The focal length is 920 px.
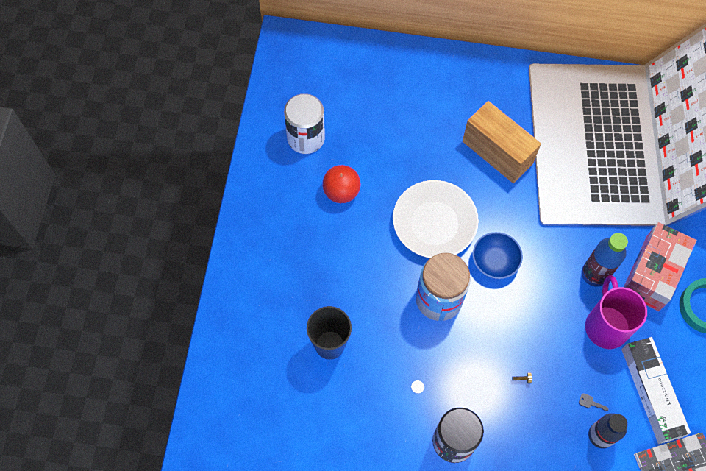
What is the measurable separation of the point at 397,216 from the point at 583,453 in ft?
1.758

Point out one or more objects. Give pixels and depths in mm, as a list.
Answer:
- box (660,265): 1647 mm
- block (501,141): 1724 mm

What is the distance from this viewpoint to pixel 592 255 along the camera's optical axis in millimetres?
1639

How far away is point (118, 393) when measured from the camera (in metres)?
2.294

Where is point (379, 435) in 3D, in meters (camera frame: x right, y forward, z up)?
(0.045, 1.595, -0.345)

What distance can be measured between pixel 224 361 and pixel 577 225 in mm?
705

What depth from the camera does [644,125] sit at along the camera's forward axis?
1822mm

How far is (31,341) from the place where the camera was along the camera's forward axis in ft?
7.689

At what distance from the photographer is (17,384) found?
7.547 feet

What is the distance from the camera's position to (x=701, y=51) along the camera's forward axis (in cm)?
174.1

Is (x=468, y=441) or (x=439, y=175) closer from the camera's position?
(x=468, y=441)

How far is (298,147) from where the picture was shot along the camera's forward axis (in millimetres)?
1779

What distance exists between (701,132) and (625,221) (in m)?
0.212

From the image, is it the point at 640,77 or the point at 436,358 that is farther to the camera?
the point at 640,77

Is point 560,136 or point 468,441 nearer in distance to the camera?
point 468,441

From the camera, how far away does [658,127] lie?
1.805 meters

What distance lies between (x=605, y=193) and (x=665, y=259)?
0.604 ft

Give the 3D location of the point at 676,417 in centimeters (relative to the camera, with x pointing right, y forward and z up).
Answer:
(55.1, 157.1, -31.0)
